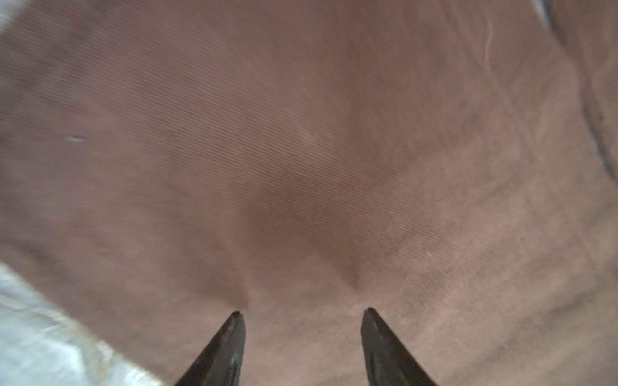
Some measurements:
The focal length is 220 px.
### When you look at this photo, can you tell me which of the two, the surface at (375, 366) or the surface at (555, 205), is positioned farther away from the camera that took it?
The surface at (555, 205), by depth.

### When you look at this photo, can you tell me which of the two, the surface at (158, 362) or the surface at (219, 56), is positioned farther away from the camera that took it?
The surface at (158, 362), by depth.

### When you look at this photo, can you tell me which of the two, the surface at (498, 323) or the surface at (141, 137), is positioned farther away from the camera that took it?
The surface at (498, 323), by depth.

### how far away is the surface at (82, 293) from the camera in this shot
It's 99 mm away.

